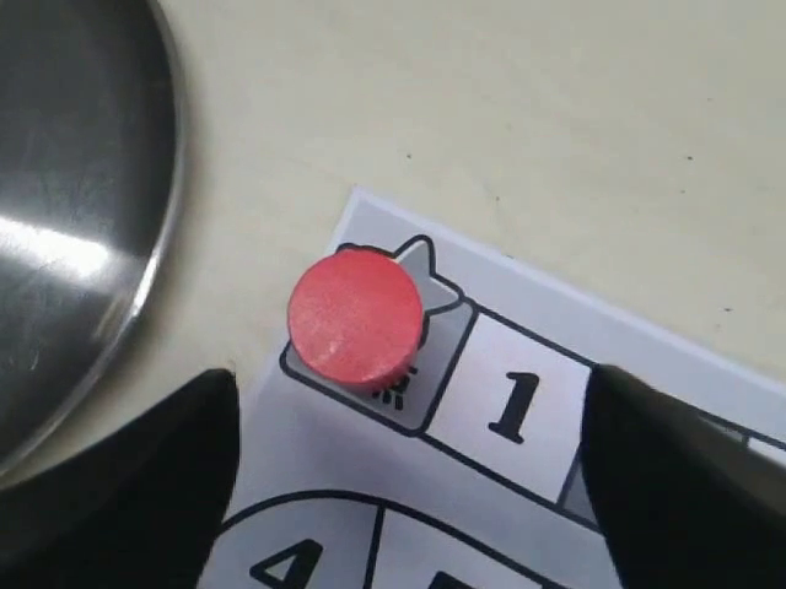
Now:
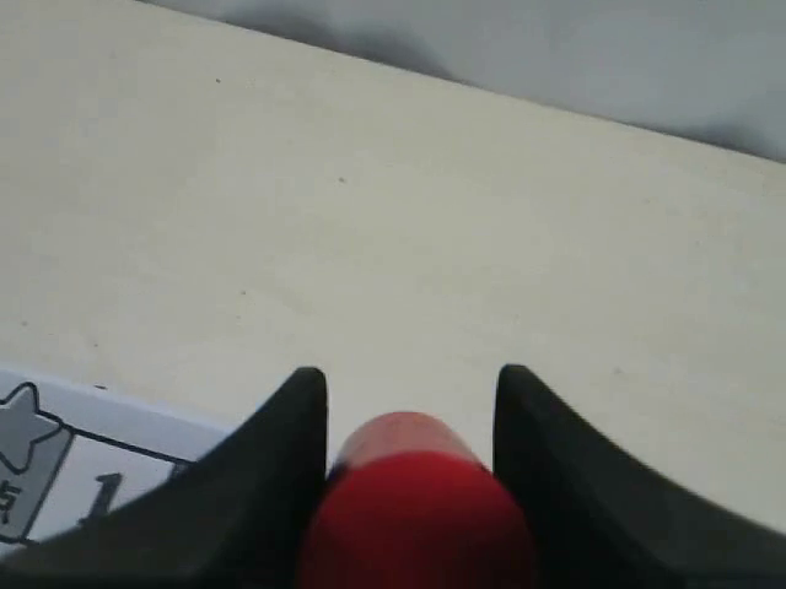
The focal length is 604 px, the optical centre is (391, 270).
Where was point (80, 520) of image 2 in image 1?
[490, 425]
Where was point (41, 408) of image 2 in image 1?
[437, 270]
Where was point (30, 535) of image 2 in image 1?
[429, 430]
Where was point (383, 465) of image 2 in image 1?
moved
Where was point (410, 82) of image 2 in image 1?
out of view
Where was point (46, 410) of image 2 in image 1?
[443, 274]
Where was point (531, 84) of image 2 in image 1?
out of view
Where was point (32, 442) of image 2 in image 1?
[428, 312]
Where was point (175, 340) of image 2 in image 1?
[599, 211]
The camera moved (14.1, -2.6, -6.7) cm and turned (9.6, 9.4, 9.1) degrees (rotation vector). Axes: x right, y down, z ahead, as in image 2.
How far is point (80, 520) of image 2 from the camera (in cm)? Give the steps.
Same point in image 1: (490, 425)
Lens distortion: small
With the camera's turn undone = (490, 425) rotated by (-9.6, -9.4, -9.1) degrees = (425, 524)
Shift in x = 425 - 80 = 345 px
Pixels from centre = 425 - 391 = 34 px
Depth = (focal length * move right - pixels from centre * move ahead) / shift = (604 * 14.1 - 34 * (-6.7)) / 345 = (8516.4 - (-227.8)) / 345 = 8744.2 / 345 = 25.3 cm
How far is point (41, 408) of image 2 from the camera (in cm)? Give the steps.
Same point in image 1: (437, 270)
Lens distortion: small
With the camera's turn undone = (437, 270) rotated by (-9.6, -9.4, -9.1) degrees = (345, 373)
Shift in x = 345 - 41 = 304 px
Pixels from centre = 345 - 391 = -46 px
Depth = (focal length * move right - pixels from centre * move ahead) / shift = (604 * 14.1 - (-46) * (-6.7)) / 304 = (8516.4 - 308.2) / 304 = 8208.2 / 304 = 27.0 cm
